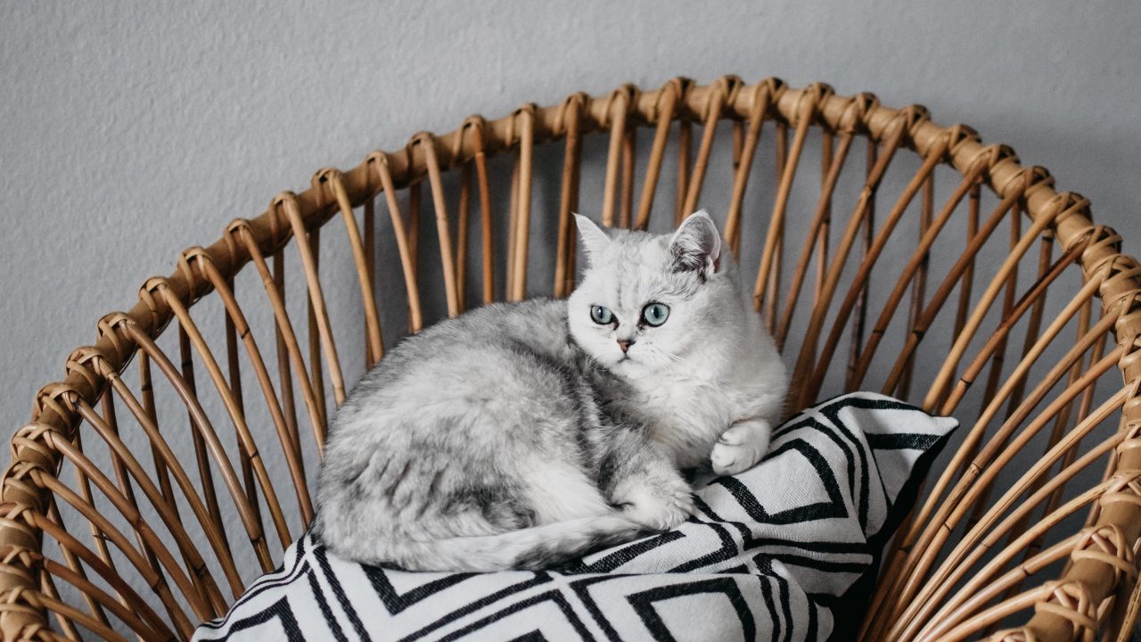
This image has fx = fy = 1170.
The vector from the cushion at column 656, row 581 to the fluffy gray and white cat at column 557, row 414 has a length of 12.8 centimeters.
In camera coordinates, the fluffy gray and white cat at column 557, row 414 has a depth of 71.3 centimeters.
